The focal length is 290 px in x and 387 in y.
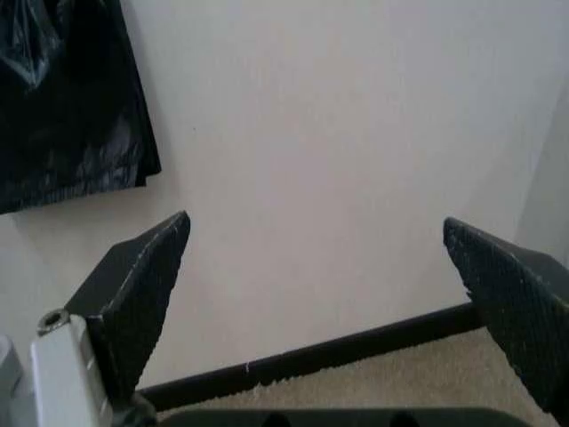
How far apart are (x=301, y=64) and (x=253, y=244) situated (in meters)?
0.265

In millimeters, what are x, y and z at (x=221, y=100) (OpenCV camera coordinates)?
(-99, -149, 495)

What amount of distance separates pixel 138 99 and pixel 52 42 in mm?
121

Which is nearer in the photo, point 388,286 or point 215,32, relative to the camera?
point 215,32

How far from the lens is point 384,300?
62.2cm

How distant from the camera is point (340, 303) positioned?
61.8 cm

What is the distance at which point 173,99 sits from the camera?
1.611 feet

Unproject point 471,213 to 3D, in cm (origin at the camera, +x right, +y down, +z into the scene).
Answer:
(39.2, -0.4, 57.6)

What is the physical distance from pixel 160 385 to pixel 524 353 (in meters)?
0.710

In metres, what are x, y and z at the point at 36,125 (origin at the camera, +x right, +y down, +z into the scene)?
(-0.369, -0.103, 0.436)

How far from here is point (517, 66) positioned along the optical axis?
501mm

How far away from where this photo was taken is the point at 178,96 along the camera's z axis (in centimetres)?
49.0

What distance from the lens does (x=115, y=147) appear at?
45.2 cm

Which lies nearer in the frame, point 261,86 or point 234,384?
point 261,86

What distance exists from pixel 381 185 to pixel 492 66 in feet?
0.799

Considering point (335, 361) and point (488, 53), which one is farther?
point (335, 361)

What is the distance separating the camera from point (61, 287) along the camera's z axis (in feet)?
1.891

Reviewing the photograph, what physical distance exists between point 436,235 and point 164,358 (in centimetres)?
61.5

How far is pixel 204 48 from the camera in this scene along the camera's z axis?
1.545ft

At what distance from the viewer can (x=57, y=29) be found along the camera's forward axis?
0.344 meters

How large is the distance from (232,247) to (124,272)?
49.6 centimetres
